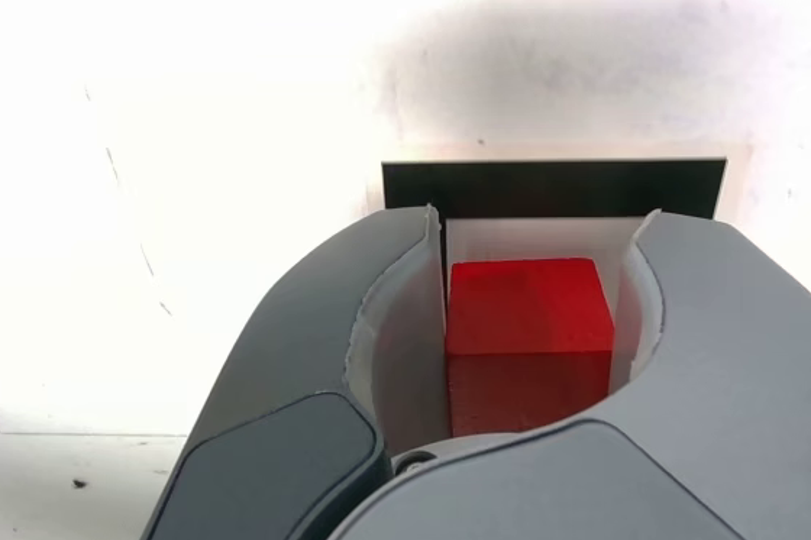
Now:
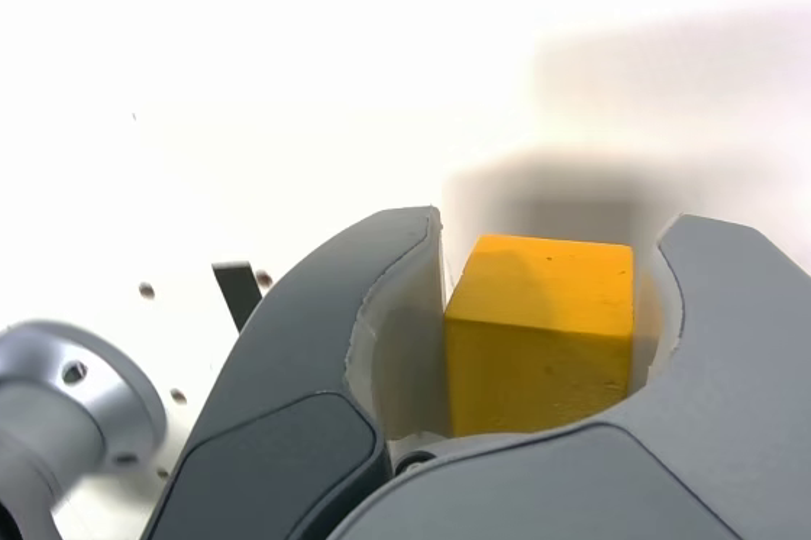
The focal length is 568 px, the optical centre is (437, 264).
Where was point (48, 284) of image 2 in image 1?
out of view
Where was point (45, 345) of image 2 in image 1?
out of view
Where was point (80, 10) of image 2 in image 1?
out of view
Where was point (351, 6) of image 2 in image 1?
out of view
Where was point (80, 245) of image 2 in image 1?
out of view
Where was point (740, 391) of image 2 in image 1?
on the gripper
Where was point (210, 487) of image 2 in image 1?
on the gripper
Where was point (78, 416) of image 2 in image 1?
out of view
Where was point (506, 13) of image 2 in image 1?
out of view
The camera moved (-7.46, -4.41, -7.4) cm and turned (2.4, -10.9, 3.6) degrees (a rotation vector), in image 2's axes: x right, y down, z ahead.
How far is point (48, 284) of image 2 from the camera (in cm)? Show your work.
Same point in image 1: out of view, so can't triangulate
Depth ≈ 28.4 cm
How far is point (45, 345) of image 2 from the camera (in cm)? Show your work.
Same point in image 1: out of view, so can't triangulate
Depth ≈ 28.7 cm
